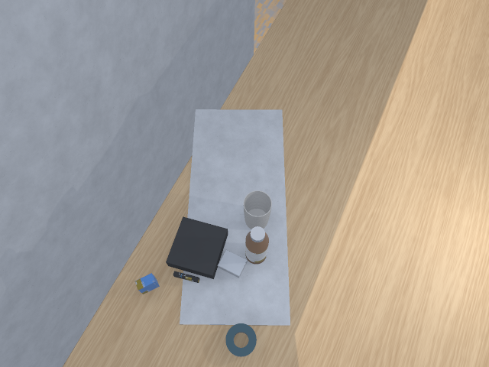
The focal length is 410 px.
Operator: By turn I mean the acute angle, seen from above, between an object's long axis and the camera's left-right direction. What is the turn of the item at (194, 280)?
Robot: 14°.
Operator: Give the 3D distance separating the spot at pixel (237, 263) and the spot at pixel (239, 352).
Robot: 0.187 m.
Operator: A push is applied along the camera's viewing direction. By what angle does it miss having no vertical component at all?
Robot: 64°.
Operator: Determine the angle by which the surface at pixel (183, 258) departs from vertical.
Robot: 90°.
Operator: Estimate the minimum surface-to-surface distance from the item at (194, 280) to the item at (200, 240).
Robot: 0.008 m.
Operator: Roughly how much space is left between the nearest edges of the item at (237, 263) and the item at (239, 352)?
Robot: 0.101 m.
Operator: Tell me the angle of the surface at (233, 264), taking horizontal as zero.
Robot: 0°.
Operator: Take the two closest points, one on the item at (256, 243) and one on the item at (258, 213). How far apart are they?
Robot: 0.029 m.
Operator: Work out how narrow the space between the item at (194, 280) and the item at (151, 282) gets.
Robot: 0.038 m.
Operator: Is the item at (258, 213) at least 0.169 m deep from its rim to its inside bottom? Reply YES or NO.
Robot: NO.
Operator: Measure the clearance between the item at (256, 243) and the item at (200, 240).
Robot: 0.052 m.
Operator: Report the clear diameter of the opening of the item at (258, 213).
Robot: 0.060 m.
